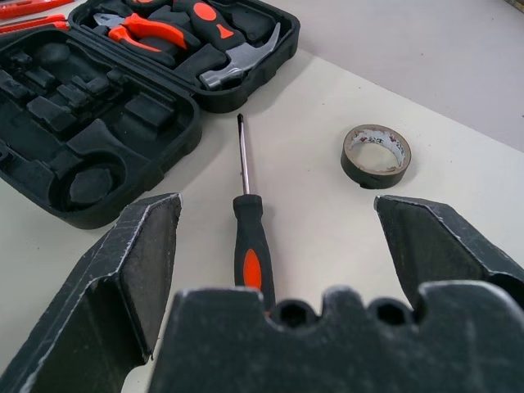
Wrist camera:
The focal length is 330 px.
Q1. With pixel columns counted from the left edge, is the tape roll's column minus the centre column negative or positive?
A1. Positive

Q2. Which direction, right or left, would a camera pan that heads away from the tape roll?
A2. Left

